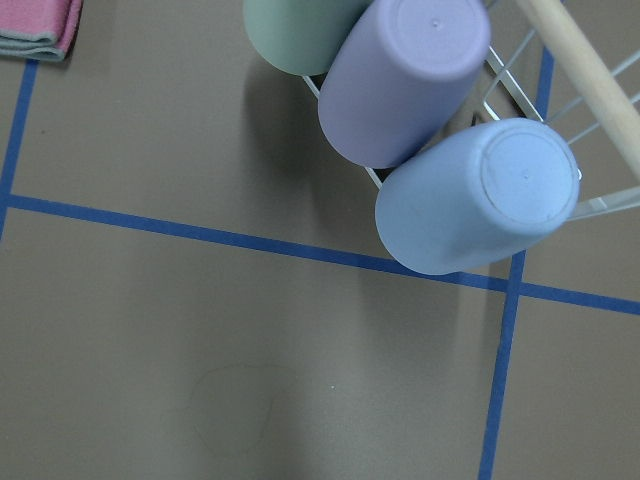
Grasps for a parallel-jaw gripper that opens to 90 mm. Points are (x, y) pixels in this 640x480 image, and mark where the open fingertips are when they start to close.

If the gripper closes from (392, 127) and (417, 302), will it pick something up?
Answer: No

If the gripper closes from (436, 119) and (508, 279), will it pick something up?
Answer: Yes

